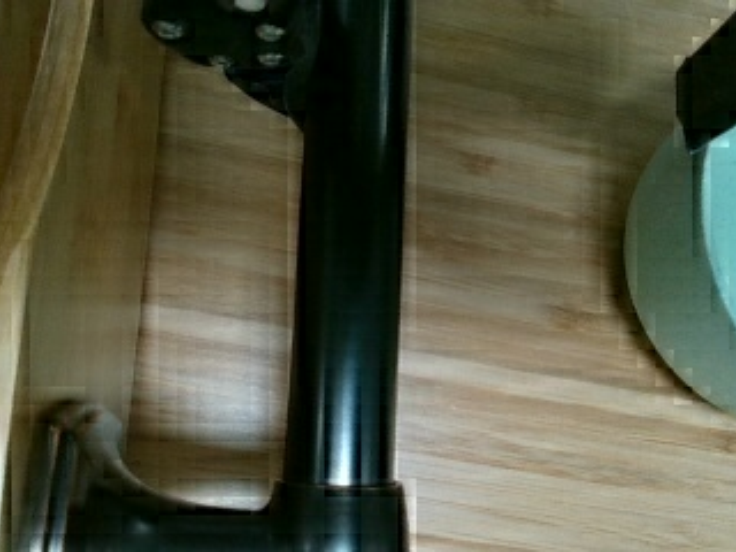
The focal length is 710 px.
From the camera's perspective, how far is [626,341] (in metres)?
0.224

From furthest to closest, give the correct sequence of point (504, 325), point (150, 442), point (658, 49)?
point (658, 49) > point (504, 325) > point (150, 442)

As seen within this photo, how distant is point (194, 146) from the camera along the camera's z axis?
212 millimetres

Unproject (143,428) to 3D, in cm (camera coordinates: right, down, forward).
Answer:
(-6.2, 4.3, 19.8)

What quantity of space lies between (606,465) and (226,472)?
0.113m

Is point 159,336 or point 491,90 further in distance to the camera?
point 491,90

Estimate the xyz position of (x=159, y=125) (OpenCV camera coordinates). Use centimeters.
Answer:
(-6.2, -4.5, 21.0)

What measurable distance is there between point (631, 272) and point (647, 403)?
43mm

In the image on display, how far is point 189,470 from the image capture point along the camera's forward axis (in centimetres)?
19.8

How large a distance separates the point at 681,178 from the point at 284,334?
0.382 feet

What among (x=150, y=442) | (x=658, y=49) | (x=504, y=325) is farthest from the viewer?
(x=658, y=49)

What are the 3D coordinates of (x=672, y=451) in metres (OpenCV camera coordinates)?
(0.094, 0.054, 0.221)

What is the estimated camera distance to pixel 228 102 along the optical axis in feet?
0.707

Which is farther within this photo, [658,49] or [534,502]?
[658,49]

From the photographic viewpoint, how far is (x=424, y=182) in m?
0.222

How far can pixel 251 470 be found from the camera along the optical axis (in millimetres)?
201

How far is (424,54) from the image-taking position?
229 mm

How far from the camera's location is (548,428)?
216 millimetres

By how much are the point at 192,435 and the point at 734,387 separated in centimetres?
14.7

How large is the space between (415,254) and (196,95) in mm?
82

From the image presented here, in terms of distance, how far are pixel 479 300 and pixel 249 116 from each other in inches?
3.55

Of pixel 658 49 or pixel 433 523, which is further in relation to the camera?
pixel 658 49

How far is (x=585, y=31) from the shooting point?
0.240m
